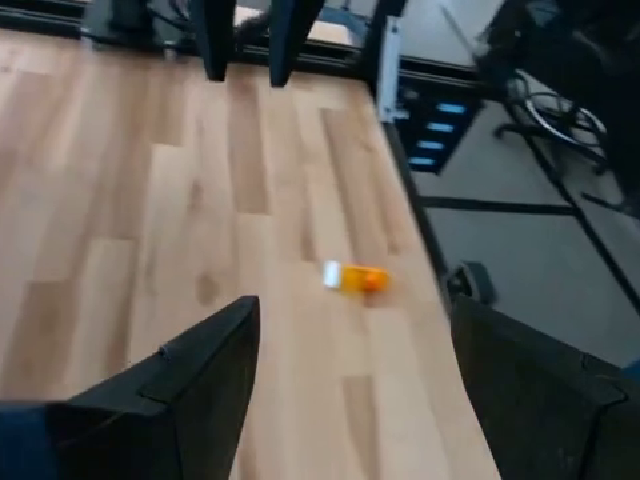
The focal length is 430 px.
Query: What is the Euclidean distance from the gripper fingertips to the small orange white-capped bottle at <347, 278>?
A: 13.4 inches B: 31.9 inches C: 20.7 inches
Result: A
